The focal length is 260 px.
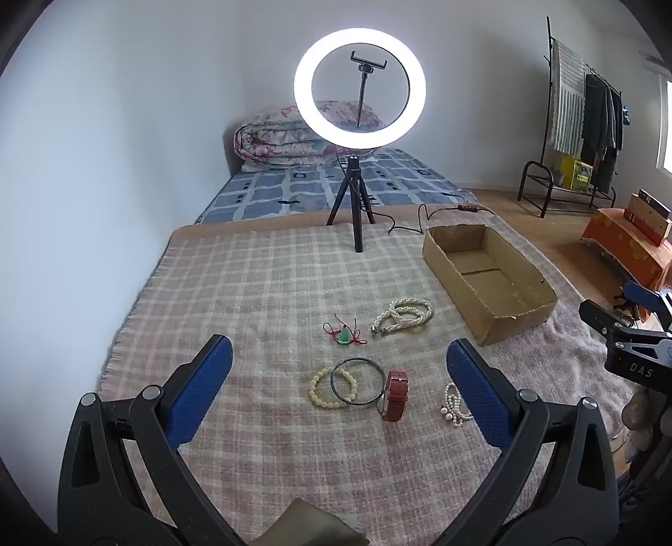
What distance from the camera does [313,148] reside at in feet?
3.846

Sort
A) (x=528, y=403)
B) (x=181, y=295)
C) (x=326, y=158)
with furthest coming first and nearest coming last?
(x=326, y=158)
(x=181, y=295)
(x=528, y=403)

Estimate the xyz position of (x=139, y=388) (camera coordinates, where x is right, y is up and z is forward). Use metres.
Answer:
(-0.294, -0.184, 0.269)

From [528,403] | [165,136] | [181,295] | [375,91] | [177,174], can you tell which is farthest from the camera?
[375,91]

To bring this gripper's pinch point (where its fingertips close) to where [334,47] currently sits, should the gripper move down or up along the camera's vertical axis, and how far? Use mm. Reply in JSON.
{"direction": "up", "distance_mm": 430}

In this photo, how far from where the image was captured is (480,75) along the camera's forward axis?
1.336 metres

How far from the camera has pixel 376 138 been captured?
18.83 inches

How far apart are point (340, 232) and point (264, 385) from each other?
407 millimetres

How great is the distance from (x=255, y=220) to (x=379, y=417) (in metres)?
0.578

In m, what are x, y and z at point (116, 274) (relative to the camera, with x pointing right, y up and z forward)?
(-0.430, -0.019, 0.370)

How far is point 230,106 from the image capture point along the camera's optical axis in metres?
1.091

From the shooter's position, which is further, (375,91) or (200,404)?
(375,91)

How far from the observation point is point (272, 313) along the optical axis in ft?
1.339

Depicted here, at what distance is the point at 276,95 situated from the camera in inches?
54.00

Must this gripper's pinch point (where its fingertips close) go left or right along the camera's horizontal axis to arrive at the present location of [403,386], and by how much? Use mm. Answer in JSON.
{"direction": "right", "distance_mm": 71}

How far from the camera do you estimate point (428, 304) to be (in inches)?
16.04

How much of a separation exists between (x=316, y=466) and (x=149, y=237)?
58.4 centimetres

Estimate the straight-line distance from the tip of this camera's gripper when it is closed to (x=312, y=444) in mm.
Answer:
201

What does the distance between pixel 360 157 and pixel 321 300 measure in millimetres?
1025

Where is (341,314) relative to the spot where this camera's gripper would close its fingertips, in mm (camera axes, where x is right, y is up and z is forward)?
(7, -44, 274)

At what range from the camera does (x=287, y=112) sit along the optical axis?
1.050 metres

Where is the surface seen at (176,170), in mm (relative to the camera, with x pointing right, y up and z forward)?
(-475, 280, 623)

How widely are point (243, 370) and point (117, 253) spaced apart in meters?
0.354

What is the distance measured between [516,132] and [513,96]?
32.3 centimetres

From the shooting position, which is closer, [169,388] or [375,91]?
[169,388]

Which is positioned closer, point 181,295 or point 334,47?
point 334,47

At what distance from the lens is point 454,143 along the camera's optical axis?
5.540ft
